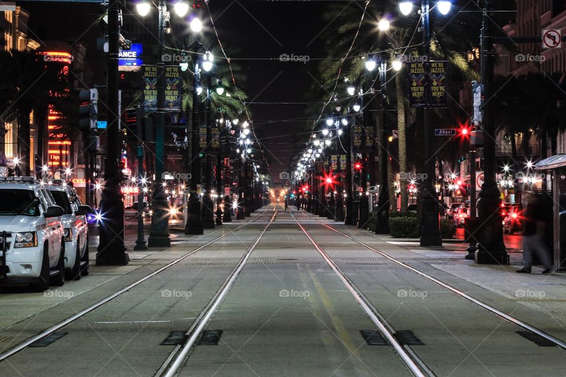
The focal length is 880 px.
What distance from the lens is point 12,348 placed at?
35.4 feet

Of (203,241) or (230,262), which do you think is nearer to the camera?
(230,262)

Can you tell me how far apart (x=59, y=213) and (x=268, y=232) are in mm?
32895

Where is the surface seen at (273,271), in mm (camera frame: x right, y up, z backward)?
(-230, -2102, -22094)

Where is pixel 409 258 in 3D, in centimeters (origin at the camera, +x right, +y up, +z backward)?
(399, -222, -2762)

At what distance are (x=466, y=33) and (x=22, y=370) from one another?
36.6 metres

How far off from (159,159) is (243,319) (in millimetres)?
21449

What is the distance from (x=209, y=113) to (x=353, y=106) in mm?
9852

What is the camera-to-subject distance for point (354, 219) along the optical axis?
220 feet

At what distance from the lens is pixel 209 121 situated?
63.0 metres

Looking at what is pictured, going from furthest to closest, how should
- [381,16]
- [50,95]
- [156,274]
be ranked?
[50,95] > [381,16] > [156,274]

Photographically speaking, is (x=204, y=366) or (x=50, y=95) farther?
(x=50, y=95)

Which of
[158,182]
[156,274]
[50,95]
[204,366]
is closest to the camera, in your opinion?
[204,366]

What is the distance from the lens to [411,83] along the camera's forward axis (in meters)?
31.8

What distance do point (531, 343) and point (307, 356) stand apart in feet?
9.87

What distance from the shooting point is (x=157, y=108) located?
34.5m

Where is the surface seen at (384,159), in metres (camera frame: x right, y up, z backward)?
(5.61, 1.58, -48.34)

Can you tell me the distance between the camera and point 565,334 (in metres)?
11.8

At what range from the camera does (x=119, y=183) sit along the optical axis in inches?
1014

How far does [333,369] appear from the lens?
364 inches

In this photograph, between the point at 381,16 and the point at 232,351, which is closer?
the point at 232,351

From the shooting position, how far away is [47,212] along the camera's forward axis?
17.5 m

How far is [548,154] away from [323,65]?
21.7 m
